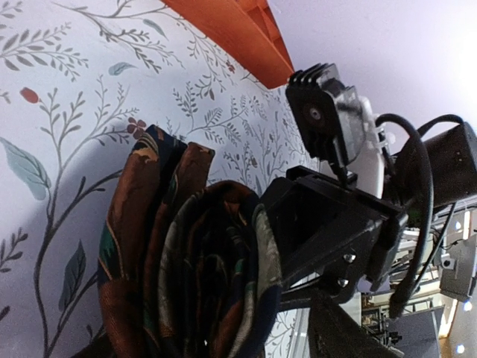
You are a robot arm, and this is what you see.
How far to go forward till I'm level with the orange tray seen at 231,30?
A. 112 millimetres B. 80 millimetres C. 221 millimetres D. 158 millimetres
C
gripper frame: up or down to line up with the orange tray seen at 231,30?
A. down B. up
B
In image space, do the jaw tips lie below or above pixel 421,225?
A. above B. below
B
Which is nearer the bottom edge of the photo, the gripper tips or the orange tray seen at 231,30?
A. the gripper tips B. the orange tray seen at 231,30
A
